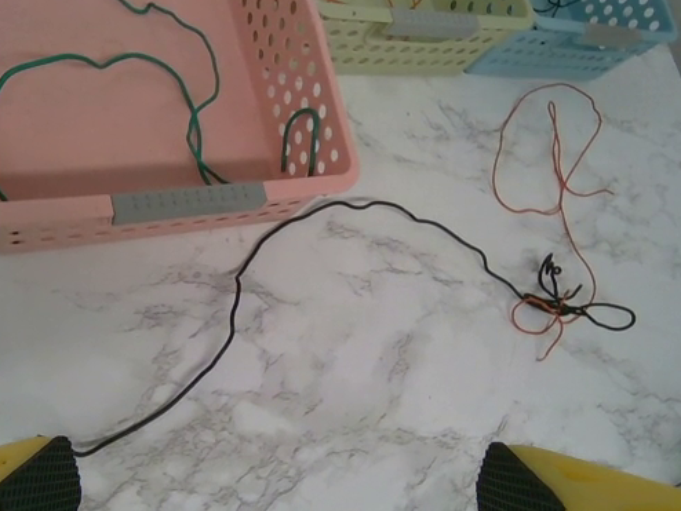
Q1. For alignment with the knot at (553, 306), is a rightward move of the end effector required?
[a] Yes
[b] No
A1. [a] Yes

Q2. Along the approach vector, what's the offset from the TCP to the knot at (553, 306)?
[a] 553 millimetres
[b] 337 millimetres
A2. [b] 337 millimetres

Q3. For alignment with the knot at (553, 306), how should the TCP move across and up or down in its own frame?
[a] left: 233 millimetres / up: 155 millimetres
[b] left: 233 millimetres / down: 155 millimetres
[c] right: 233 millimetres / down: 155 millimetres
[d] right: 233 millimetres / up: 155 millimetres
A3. [c] right: 233 millimetres / down: 155 millimetres

